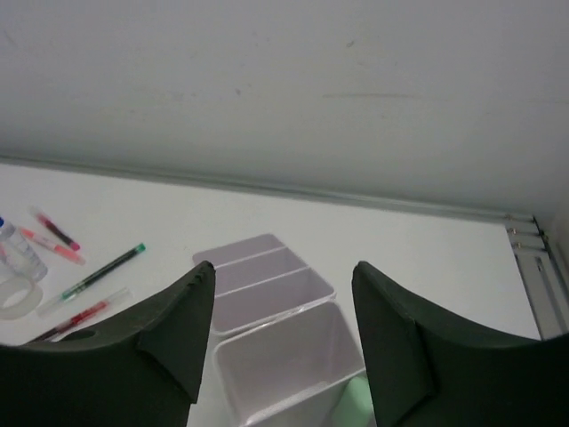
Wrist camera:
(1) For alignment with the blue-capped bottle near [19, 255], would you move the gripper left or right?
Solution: left
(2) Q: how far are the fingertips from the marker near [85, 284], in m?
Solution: 0.382
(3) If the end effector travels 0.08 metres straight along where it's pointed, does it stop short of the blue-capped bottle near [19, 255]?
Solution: yes
